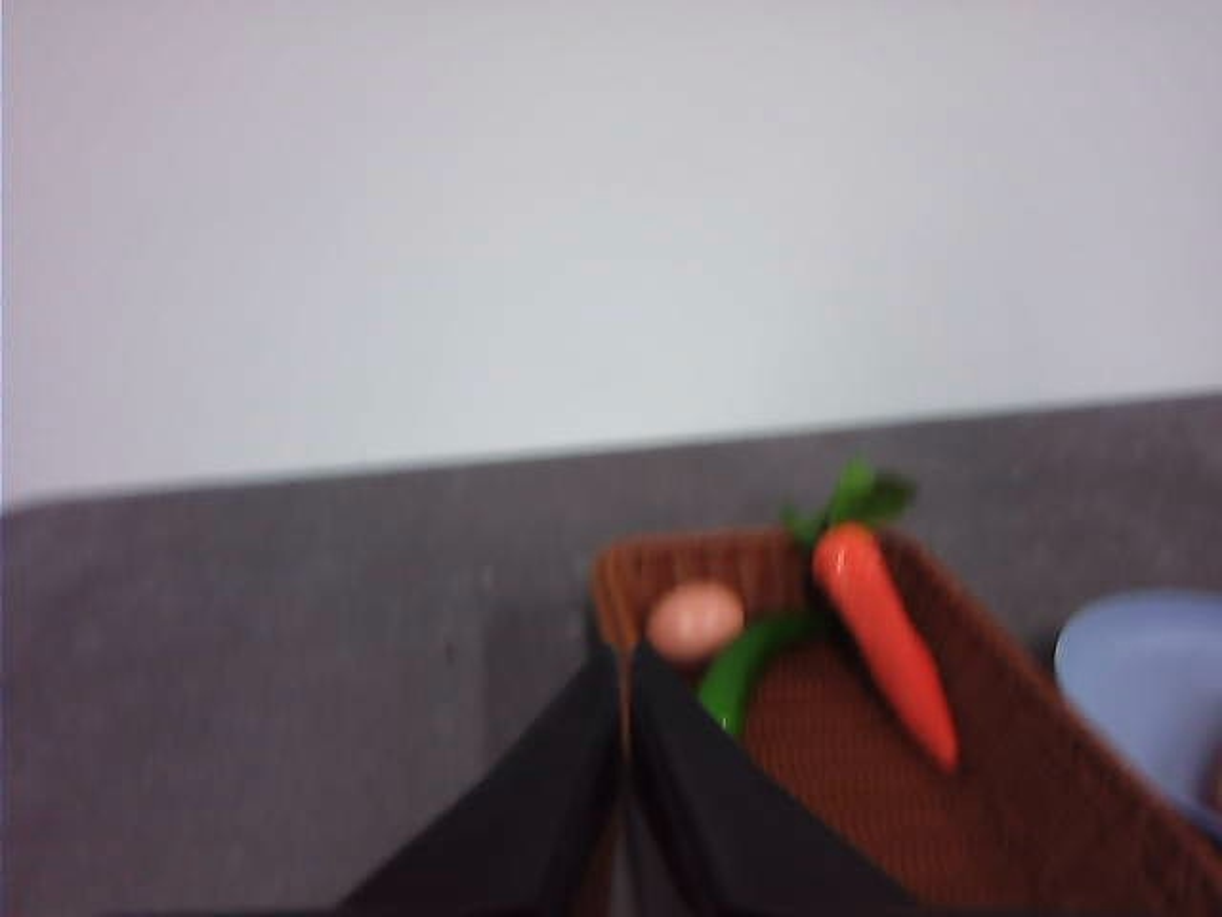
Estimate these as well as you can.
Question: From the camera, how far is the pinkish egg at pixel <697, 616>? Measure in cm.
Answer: Maybe 47.4 centimeters.

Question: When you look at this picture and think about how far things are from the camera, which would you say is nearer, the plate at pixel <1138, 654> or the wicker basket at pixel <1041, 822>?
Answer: The wicker basket, it seems.

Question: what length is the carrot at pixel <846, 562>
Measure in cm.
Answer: 14.1 centimeters, roughly.

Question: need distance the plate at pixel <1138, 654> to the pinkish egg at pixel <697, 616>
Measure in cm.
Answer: It's about 26.0 centimeters.

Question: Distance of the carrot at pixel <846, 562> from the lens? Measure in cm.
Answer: It's 48.2 centimeters away.

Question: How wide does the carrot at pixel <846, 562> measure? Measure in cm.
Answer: Maybe 3.1 centimeters.

